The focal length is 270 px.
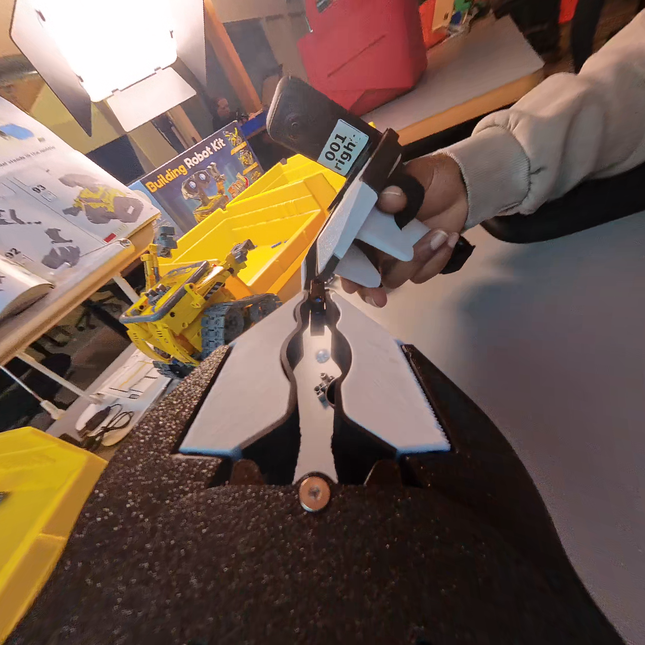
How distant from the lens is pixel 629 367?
165 millimetres

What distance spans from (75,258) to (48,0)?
36.6 cm

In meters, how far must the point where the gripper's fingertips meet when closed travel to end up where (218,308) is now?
0.186

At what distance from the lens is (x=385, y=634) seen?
37 mm

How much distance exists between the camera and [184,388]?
0.079 meters

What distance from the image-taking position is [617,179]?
0.814 ft

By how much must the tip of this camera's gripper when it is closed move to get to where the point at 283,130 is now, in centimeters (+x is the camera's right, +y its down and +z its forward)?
(-3.2, -14.3, 6.9)

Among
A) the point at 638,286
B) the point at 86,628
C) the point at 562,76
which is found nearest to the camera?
the point at 86,628

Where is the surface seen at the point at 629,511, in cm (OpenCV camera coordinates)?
(14.3, 8.8, 12.6)

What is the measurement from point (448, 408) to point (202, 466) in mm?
63

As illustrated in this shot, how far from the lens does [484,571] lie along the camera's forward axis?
43 mm

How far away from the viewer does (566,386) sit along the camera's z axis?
6.78 inches

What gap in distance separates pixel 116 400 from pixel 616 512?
0.527 m

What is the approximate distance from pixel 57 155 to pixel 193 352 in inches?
13.53

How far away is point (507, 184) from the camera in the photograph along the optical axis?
23.1 cm

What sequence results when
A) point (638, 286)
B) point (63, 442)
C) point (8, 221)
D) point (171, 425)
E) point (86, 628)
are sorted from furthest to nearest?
point (8, 221)
point (63, 442)
point (638, 286)
point (171, 425)
point (86, 628)

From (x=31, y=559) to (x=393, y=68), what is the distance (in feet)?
3.813

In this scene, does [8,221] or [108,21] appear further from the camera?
[108,21]

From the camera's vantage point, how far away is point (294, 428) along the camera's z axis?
0.071 metres

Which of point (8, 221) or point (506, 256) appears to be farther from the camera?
point (8, 221)

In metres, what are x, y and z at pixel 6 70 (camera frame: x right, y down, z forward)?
(-3.299, -2.630, 2.822)

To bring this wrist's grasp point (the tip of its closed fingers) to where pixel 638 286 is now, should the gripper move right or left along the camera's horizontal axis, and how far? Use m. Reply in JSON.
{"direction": "right", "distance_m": 0.228}

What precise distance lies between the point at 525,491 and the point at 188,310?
30.1cm

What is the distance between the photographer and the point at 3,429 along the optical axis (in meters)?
1.369

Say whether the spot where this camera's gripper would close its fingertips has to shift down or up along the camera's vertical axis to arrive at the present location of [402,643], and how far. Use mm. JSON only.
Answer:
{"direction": "down", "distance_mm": 58}

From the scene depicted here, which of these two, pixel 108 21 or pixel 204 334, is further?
pixel 108 21

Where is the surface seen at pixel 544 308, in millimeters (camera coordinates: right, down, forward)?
(177, -11, 216)
